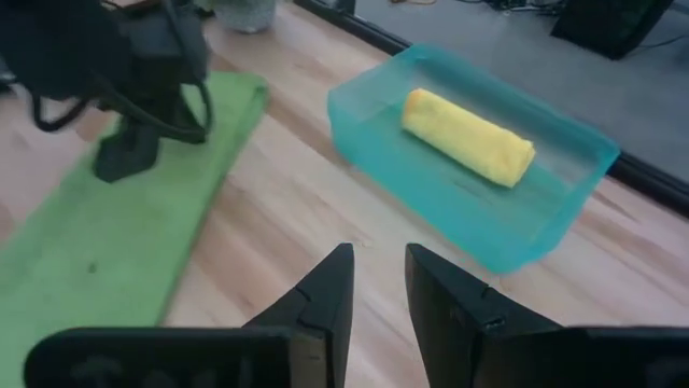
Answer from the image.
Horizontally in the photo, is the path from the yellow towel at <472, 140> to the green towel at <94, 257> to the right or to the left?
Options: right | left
left

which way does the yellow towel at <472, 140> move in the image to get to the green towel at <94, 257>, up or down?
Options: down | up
down

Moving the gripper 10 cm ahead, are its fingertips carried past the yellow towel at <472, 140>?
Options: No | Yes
No

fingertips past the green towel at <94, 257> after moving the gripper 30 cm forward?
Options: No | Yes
Yes

